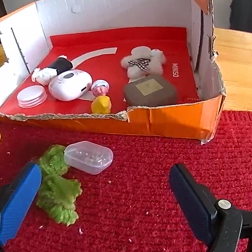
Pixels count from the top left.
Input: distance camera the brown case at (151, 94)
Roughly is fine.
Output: 18 cm
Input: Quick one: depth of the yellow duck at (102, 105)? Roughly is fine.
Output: 18 cm
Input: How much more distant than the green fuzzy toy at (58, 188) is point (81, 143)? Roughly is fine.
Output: 3 cm
